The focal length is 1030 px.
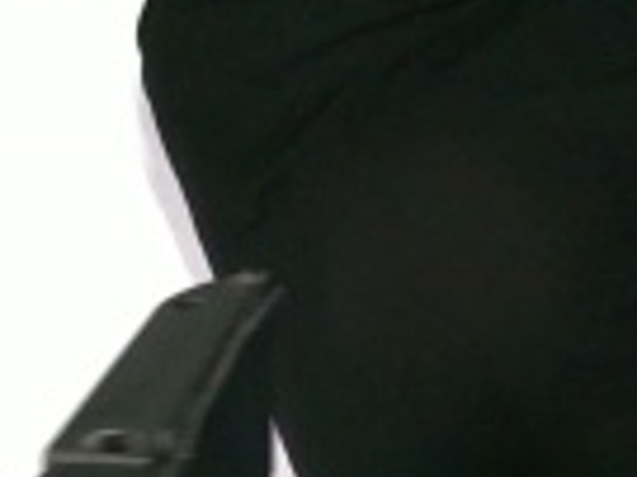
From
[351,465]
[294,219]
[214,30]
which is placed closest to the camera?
[351,465]

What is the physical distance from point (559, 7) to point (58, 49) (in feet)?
0.344

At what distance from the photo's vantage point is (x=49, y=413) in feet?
0.582

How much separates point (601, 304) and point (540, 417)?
0.020 meters

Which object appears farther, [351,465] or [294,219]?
[294,219]

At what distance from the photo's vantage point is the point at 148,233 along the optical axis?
0.633 feet

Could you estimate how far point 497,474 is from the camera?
0.145 metres

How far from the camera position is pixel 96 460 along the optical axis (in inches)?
2.79

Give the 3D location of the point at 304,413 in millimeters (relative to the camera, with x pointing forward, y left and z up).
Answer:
(157, 2, -27)

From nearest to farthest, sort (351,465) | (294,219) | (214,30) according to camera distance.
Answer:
(351,465) < (294,219) < (214,30)

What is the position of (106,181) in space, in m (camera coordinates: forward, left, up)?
(0.202, 0.040, 0.011)

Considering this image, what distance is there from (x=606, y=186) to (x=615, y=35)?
0.102 feet

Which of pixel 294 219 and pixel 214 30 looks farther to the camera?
pixel 214 30

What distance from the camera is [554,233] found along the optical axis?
0.528 feet

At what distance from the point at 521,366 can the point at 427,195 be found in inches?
1.32

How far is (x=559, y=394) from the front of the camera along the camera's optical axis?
14.9 cm

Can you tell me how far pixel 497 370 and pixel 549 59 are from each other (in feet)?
0.193

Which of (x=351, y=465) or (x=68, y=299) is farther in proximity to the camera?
(x=68, y=299)

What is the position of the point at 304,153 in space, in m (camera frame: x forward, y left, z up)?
(0.177, 0.002, 0.014)

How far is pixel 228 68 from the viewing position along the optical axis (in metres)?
0.188

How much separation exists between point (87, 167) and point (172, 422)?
0.136 meters

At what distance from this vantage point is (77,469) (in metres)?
0.071

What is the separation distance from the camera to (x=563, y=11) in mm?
182
